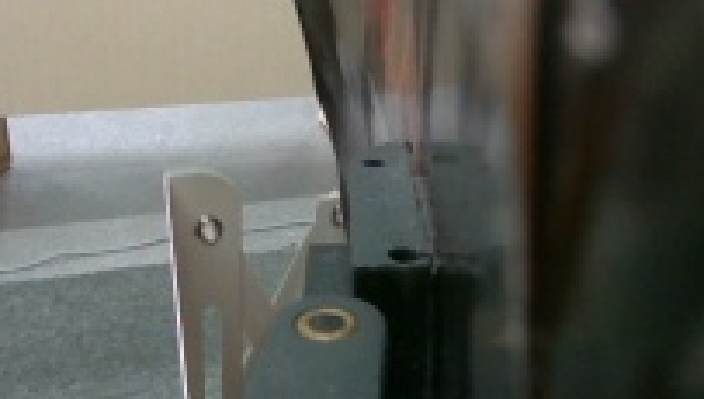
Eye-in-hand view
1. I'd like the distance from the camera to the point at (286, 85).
153 cm
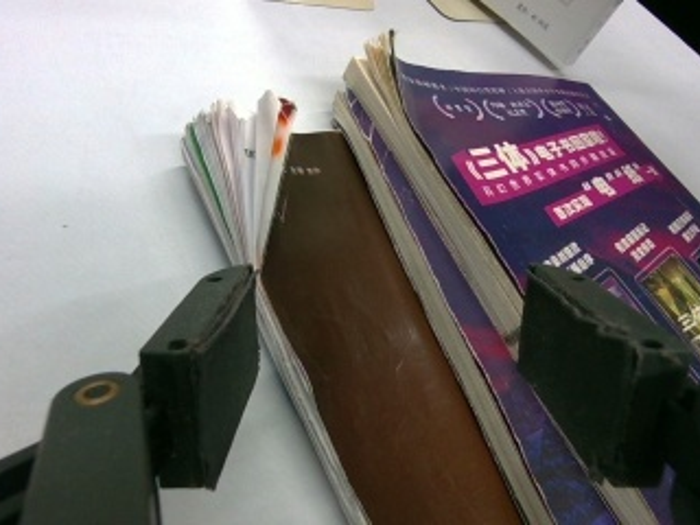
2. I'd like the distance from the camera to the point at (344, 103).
20 cm
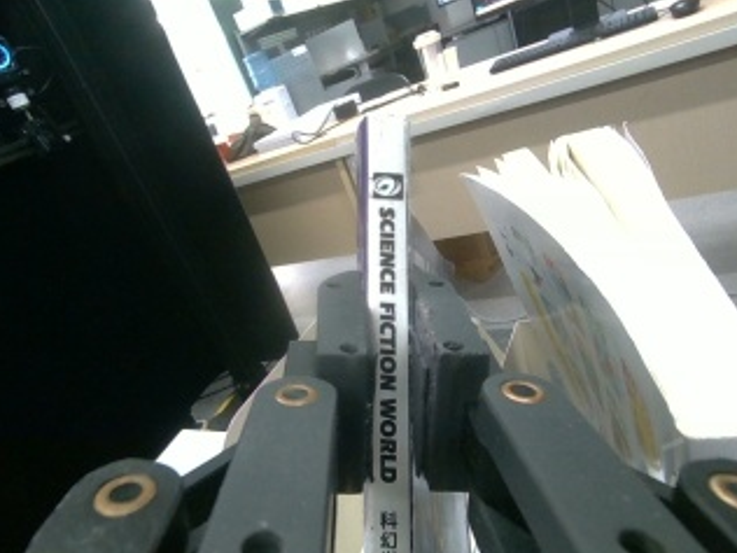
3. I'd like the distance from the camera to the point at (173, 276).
154 cm
